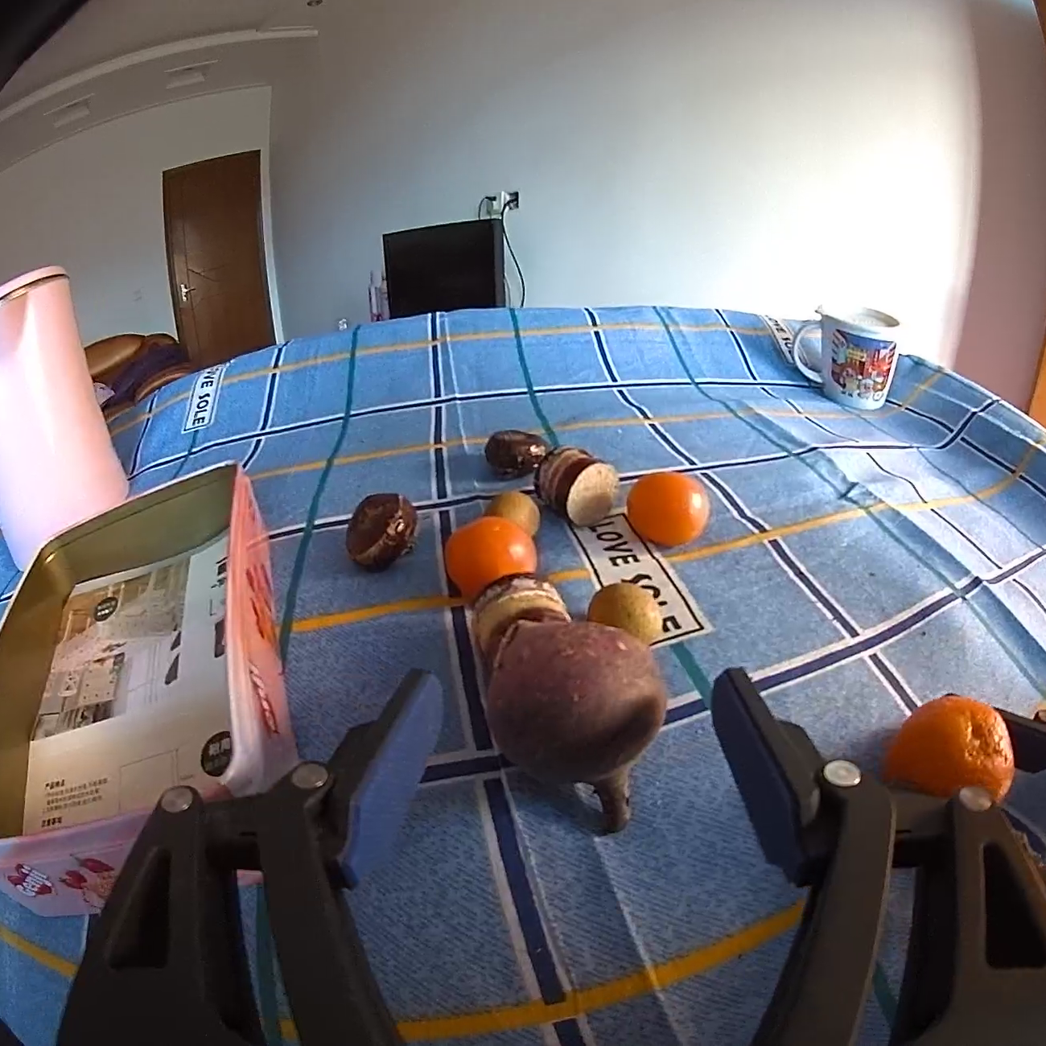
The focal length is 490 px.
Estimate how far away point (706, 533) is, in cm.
24.3
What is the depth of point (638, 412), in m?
0.37
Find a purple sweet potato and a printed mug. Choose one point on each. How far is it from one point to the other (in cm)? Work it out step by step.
Purple sweet potato: pixel (574, 691), depth ≈ 11.3 cm
Printed mug: pixel (856, 350), depth ≈ 39.9 cm
Difference in the image plane ≈ 36.0 cm
Depth difference = 39.9 - 11.3 = 28.6 cm
Straight-line distance = √(difference in the image plane² + depth difference²) = √(36.0² + 28.6²) = 46.0 cm
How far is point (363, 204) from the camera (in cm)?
200.3
